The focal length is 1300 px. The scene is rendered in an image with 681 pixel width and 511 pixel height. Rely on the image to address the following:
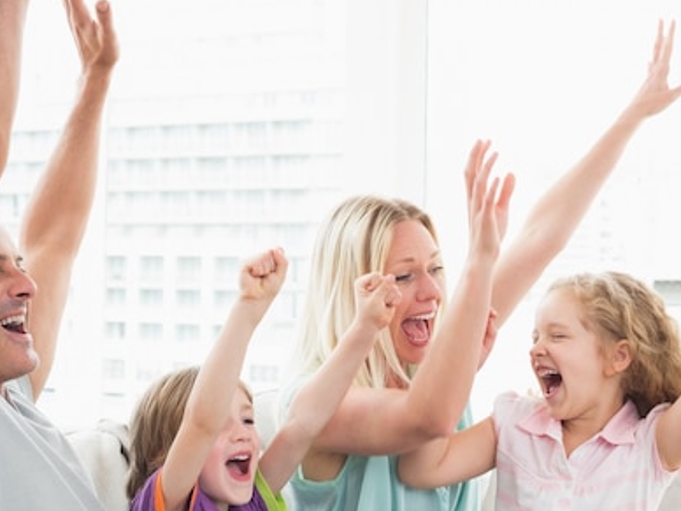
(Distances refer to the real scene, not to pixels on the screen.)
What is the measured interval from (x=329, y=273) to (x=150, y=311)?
2424 millimetres

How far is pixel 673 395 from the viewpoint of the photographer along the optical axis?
7.59 feet

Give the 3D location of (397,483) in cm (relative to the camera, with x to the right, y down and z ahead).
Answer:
(10, 39, 222)

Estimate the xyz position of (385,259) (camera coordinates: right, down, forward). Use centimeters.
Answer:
(8, 1, 225)

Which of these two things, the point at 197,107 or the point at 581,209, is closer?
the point at 581,209

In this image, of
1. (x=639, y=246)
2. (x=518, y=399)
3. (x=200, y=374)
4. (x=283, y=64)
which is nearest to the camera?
(x=200, y=374)

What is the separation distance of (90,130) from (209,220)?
2.24 meters

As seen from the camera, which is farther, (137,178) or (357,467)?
(137,178)

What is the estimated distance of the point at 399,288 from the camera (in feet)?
7.42

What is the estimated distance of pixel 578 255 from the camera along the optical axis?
3860 mm

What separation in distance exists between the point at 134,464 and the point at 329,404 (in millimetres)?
372

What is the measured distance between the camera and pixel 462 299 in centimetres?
206

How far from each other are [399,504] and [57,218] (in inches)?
30.8

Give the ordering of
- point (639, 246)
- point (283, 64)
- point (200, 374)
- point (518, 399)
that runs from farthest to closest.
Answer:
point (283, 64) > point (639, 246) > point (518, 399) > point (200, 374)

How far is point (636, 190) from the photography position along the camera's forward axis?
12.4 feet

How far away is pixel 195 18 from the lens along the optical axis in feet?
15.3

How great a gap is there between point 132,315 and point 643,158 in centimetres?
191

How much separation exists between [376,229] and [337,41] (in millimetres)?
2264

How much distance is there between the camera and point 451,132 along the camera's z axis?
412 centimetres

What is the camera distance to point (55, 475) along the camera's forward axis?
1.90 m

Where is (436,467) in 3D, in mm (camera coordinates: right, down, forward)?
(163, 361, 2204)

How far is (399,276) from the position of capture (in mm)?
2266

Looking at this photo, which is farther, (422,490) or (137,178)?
(137,178)
